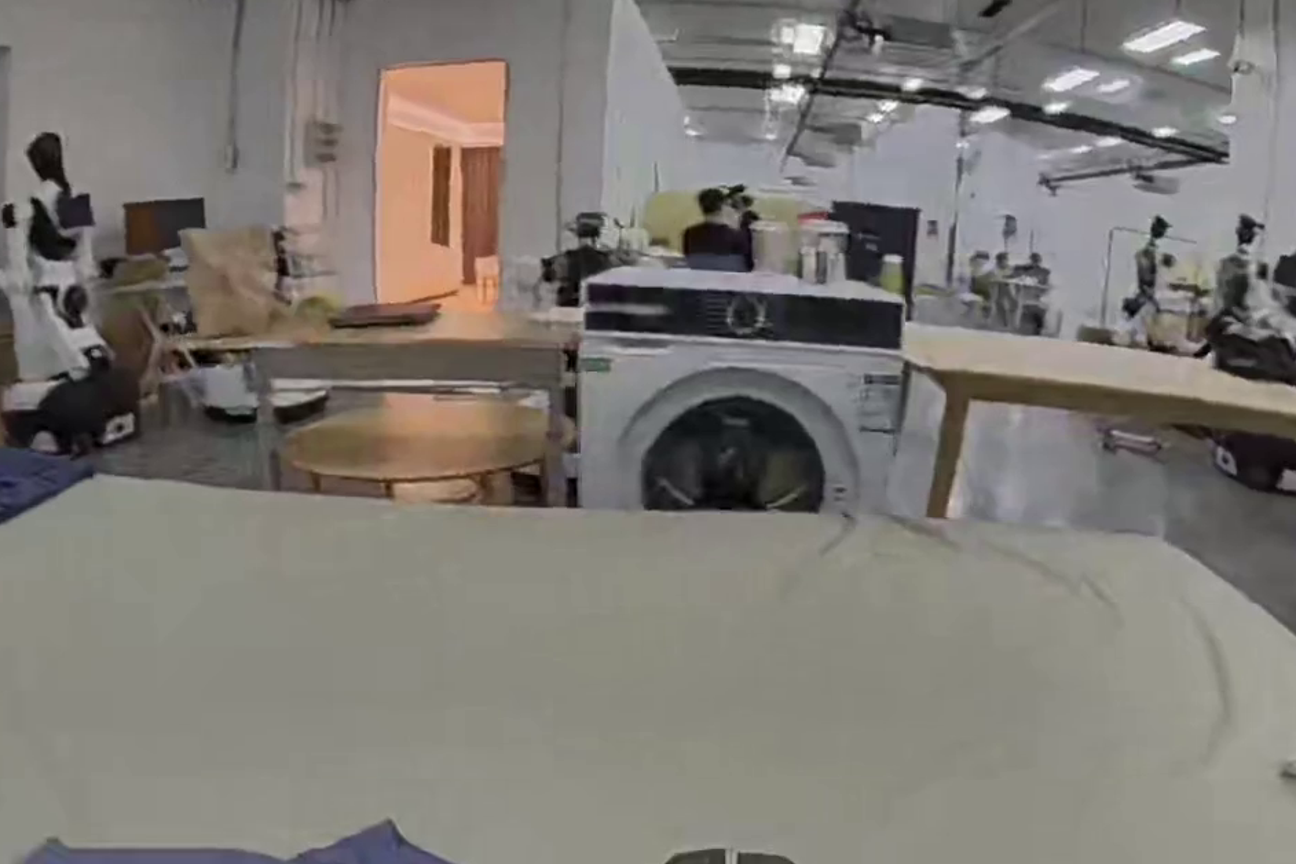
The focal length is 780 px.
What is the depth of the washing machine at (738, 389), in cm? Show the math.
Actual size ≈ 58.4 cm
Endpoints: (577, 387), (902, 392)
Size in pixels = √((902 − 577)² + (392 − 387)²) = 325 px
Distance = focal length × actual size / size in pixels = 780 × 58.4 / 325 = 140.2 cm
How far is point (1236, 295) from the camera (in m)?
4.31
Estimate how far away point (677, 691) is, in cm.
61.6
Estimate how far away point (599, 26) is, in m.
5.34
